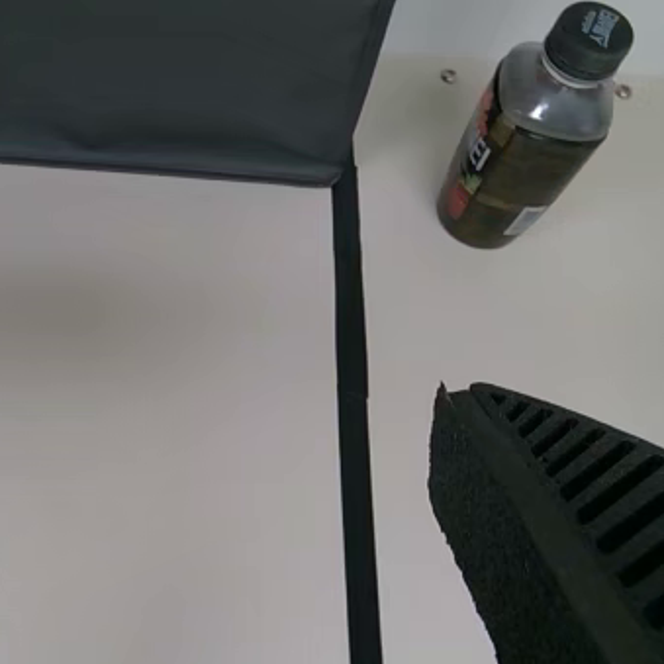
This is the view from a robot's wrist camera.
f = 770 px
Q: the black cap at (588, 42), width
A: 3.8 cm.
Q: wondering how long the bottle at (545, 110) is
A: 16.3 cm.
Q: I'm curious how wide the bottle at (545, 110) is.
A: 7.0 cm.
